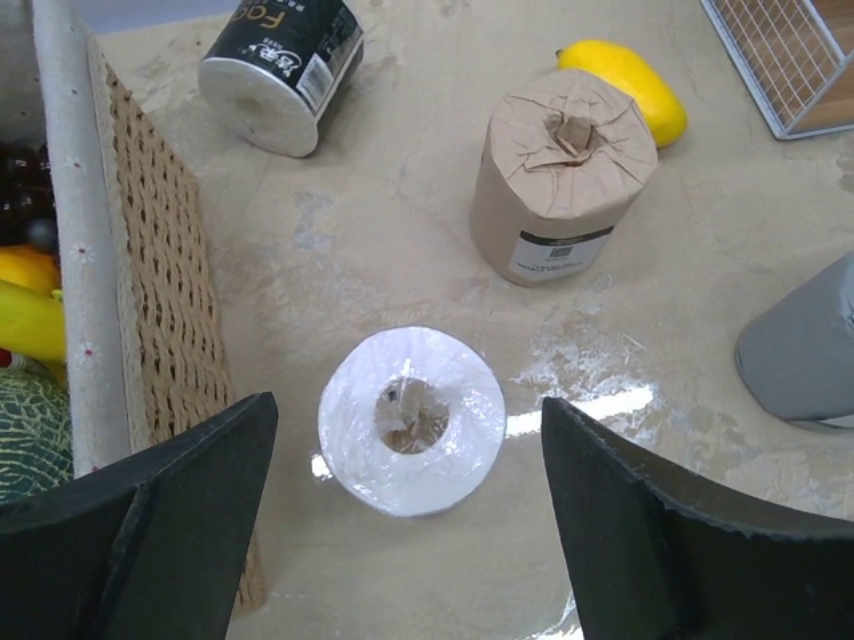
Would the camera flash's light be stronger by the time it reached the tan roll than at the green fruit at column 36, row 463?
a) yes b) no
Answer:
b)
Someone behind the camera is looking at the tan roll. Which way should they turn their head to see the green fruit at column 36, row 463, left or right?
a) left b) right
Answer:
a)
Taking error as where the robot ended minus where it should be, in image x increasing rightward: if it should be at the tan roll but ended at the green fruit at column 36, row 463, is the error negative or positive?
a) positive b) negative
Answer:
b)
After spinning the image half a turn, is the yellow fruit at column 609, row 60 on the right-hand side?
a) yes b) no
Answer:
b)
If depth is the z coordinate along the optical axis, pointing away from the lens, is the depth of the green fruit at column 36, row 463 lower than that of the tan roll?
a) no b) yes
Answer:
b)
